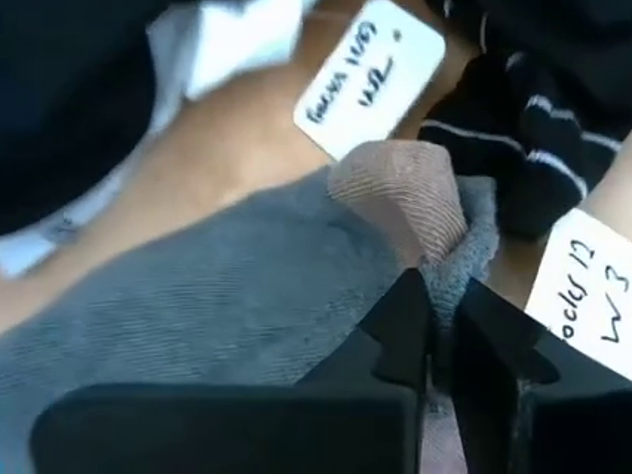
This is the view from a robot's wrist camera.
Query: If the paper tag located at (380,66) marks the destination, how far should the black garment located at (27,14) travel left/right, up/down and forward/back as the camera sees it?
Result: 9.5 cm right, then 0.6 cm down, then 2.8 cm forward
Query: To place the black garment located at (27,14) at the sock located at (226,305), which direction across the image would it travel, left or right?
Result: Right
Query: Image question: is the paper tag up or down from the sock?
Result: Up
